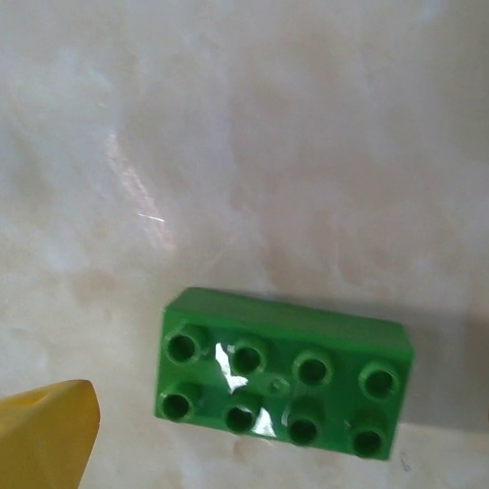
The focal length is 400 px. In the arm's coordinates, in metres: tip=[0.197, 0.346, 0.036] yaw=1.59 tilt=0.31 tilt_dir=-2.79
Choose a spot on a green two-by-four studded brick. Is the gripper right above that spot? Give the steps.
Green two-by-four studded brick: pixel (283, 387)
Where the gripper would land: (297, 387)
Error right in the image ≈ -0.004 m
Error up in the image ≈ -0.001 m
Image right, in the arm's axes = (cos(yaw), sin(yaw)) = (cos(1.59), sin(1.59)) = (-0.019, 1.000)
Image up, in the arm's axes = (-sin(yaw), cos(yaw)) = (-1.000, -0.019)
Move = error right * image right + error up * image up = -0.004 * (-0.019, 1.000) + (-0.001) * (-1.000, -0.019) = (0.001, -0.004) m
New position = tip + move = (0.197, 0.346) + (0.001, -0.004) = (0.198, 0.342) m
Length of the move = sqrt(0.001^2 + (-0.004)^2) = 0.004 m
Lined up (within 0.02 m)? 0.004 < 0.02, so yes
